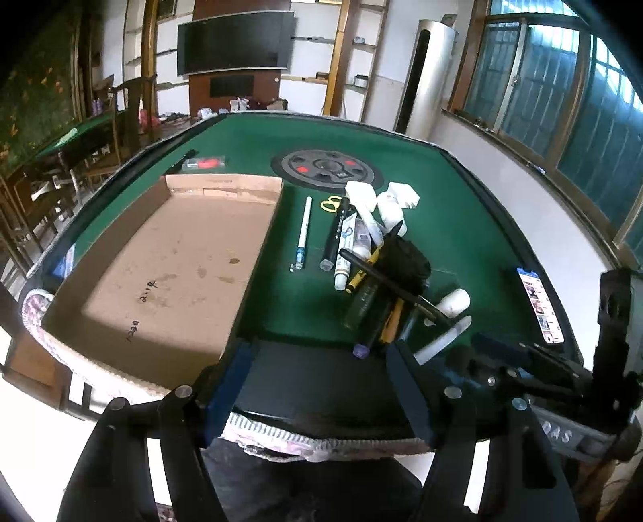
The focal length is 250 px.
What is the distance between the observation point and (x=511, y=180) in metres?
1.022

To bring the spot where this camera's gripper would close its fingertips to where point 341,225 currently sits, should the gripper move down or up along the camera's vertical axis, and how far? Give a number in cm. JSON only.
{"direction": "up", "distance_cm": 9.9}

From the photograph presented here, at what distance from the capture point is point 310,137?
0.585m

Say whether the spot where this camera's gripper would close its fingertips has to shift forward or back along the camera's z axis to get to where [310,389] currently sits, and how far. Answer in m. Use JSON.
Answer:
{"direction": "forward", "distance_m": 0.048}

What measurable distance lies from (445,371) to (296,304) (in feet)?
0.513

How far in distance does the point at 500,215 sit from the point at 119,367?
0.706 metres

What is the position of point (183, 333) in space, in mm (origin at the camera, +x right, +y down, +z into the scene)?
(-115, 49, 187)

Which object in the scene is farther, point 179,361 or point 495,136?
point 495,136

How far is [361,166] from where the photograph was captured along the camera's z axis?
0.491 metres

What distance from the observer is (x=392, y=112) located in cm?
203.9

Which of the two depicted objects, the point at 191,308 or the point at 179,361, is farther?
the point at 191,308

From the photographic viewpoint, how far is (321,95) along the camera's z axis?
2028mm

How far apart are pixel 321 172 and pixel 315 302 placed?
0.303 meters

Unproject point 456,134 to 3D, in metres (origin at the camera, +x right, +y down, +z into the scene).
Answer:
(1.173, -1.202, 1.581)

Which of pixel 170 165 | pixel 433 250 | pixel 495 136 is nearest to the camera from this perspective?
pixel 433 250

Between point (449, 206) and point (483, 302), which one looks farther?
point (449, 206)

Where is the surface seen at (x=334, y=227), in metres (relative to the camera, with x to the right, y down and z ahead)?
(0.022, -0.062, 0.303)

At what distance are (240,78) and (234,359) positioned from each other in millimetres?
2845

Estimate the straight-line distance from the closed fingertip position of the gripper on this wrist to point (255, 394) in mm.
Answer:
81

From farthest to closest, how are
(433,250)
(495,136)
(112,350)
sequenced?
(495,136)
(433,250)
(112,350)

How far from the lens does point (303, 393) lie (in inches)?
6.90

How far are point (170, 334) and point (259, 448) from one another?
12.9 cm

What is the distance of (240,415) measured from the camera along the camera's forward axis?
154 millimetres

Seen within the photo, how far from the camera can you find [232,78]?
1848 millimetres

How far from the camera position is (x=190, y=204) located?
32.3cm

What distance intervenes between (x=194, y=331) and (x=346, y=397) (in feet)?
0.451

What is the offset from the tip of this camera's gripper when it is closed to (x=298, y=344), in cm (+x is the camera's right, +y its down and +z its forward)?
(-1.6, 2.4, 8.0)
